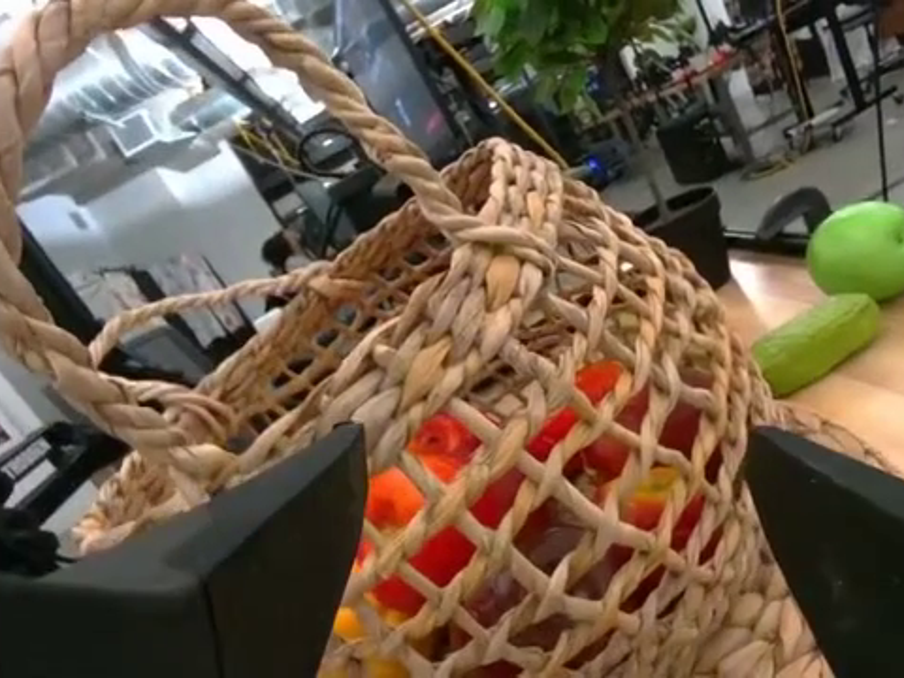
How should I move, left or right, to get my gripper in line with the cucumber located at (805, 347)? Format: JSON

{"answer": "right"}

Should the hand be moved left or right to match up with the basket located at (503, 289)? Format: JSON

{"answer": "left"}

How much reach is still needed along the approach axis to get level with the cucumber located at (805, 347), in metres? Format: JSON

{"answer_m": 0.312}

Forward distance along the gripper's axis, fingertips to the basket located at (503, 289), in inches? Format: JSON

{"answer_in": 3.1}

